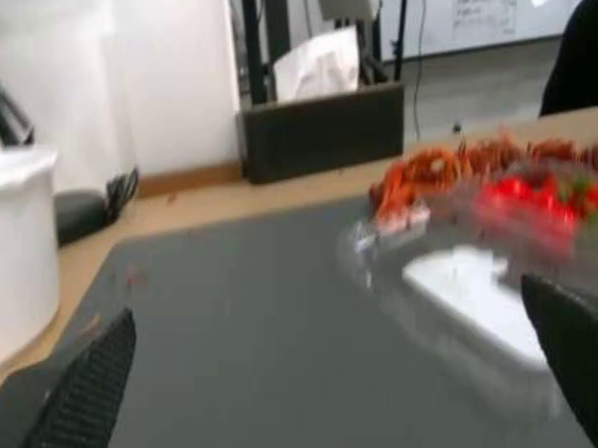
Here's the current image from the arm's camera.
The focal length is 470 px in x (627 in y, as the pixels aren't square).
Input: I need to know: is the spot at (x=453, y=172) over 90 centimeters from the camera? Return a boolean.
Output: False
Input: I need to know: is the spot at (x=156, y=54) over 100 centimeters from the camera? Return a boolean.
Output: False
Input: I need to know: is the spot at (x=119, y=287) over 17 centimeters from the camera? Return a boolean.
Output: True
